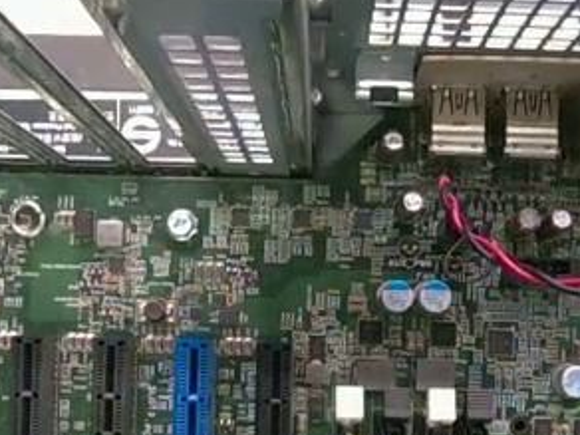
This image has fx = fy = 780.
Tell me how far into the scene the motherboard at [287, 424] sits, measured from the camera. I need it in m. Answer in a sentence.
I'd estimate 0.195 m.
Is the point at [145, 207] out past 0.1 m from the camera? True or false?
true
depth of the point at [390, 80]
I need it in m. Tell me briefly.
0.183 m or so.
how far between the motherboard at [287, 424] and the point at [175, 185]
I need it in m. Tell me briefly.
approx 0.069 m
